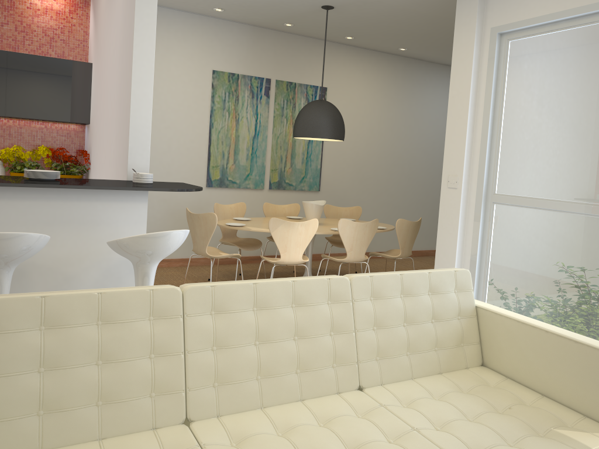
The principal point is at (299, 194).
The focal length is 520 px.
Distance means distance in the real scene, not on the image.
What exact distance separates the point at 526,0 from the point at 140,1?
3.03 m

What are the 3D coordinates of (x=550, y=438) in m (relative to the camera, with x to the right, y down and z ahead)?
(0.97, 0.95, 2.01)

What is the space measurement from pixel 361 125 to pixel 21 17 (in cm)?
462

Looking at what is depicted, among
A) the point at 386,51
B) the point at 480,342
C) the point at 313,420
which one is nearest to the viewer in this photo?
the point at 313,420

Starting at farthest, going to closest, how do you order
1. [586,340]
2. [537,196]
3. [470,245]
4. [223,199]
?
[223,199] > [470,245] > [537,196] > [586,340]

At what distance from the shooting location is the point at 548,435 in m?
2.03

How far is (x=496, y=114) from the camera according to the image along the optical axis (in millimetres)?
4496

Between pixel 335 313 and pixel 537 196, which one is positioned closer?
pixel 335 313

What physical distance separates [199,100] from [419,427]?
5323mm

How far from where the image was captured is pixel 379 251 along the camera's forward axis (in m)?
8.22

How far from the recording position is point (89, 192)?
3.12 m

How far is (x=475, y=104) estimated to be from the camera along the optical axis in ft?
15.1

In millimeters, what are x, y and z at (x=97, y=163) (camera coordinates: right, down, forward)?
(-1973, -293, 5071)

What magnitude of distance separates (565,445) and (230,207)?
15.3 ft

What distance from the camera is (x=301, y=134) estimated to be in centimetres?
572

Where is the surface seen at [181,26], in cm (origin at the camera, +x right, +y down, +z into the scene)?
(-145, -207, 639)

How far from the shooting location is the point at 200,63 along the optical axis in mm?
6548

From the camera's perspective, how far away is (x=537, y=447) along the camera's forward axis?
192 cm

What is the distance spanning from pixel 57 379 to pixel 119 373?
0.20 meters

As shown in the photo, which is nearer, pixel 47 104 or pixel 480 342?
pixel 480 342

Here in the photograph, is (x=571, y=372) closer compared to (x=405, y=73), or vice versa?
(x=571, y=372)

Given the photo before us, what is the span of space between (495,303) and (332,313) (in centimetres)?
269

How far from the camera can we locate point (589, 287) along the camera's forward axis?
3749 mm
